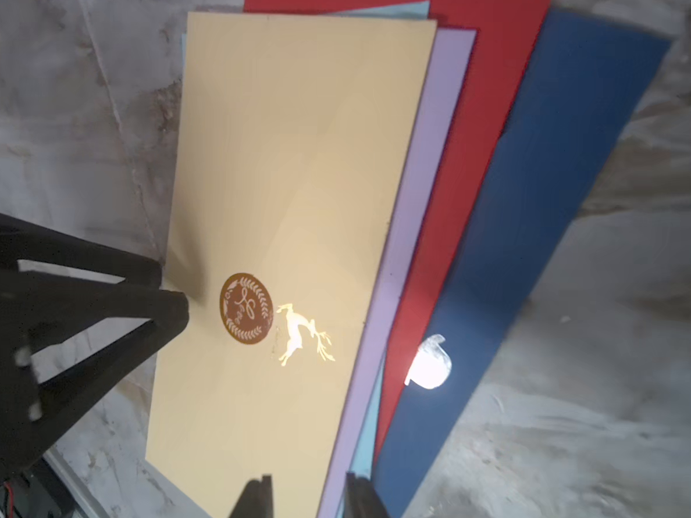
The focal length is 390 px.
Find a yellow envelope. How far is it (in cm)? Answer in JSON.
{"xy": [303, 90], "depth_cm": 15.5}
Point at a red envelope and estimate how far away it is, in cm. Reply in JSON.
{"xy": [501, 7], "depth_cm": 12.0}
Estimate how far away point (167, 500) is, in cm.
23.6
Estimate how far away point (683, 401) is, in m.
0.115
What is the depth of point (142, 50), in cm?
19.0
